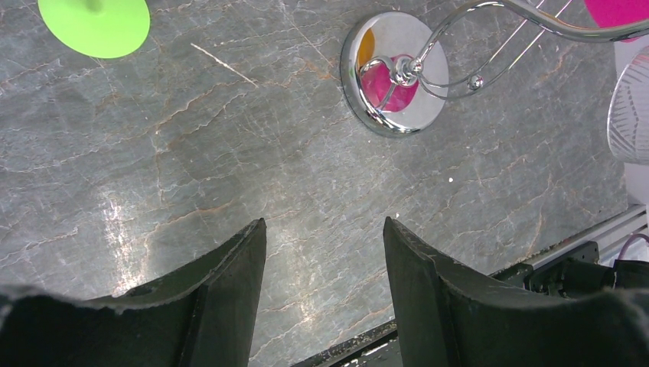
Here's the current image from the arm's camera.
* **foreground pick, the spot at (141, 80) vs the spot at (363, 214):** the spot at (141, 80)
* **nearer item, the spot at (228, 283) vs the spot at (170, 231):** the spot at (228, 283)
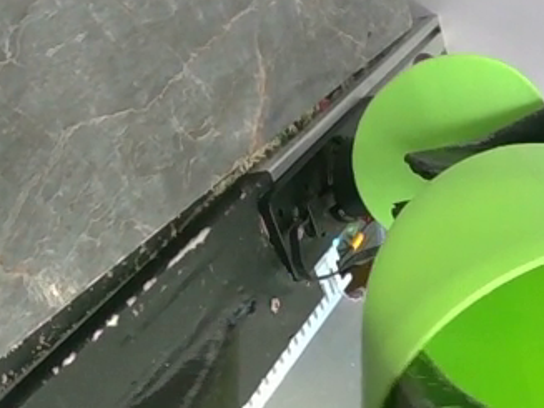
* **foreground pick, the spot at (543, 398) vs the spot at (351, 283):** the spot at (543, 398)
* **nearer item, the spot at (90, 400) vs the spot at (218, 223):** the spot at (90, 400)
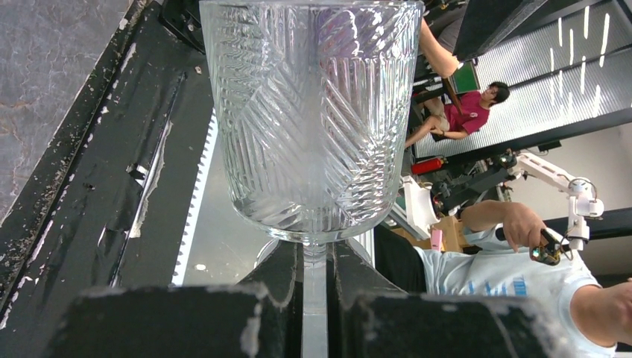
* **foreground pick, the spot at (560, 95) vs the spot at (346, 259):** the spot at (346, 259)
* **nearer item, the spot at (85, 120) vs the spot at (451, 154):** the spot at (85, 120)
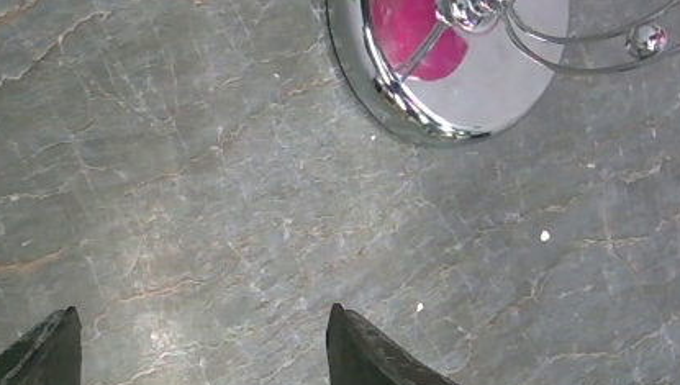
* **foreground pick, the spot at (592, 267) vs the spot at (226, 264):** the spot at (226, 264)
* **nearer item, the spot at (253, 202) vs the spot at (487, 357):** the spot at (253, 202)
